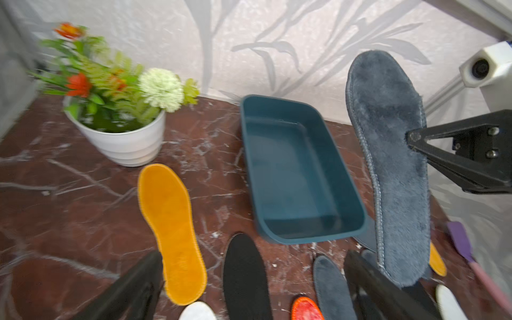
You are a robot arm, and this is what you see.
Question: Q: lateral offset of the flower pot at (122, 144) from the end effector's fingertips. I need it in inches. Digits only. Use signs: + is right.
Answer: -8

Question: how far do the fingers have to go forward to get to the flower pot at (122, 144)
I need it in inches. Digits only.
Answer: 8

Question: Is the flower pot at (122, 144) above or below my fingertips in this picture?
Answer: above

